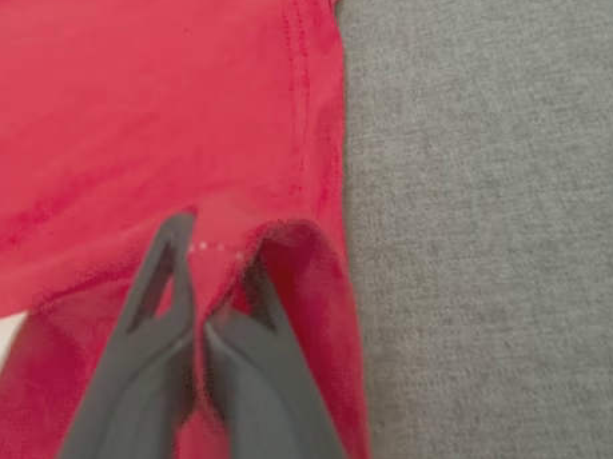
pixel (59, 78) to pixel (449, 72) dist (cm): 14.3
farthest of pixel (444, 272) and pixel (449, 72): pixel (449, 72)
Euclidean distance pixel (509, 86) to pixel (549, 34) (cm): 2.4
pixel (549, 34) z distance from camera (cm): 19.8
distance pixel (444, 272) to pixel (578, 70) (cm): 7.4
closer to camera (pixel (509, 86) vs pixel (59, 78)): pixel (509, 86)
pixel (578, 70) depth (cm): 18.7
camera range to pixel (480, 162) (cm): 17.6
